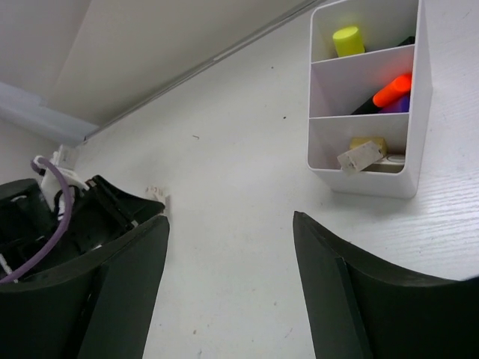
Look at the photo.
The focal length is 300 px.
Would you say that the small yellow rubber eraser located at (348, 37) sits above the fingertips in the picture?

Yes.

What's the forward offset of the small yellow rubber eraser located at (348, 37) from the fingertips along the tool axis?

Looks like 21 centimetres.

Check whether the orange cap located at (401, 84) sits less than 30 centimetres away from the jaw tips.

yes

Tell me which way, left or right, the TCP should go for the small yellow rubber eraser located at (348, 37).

Right.

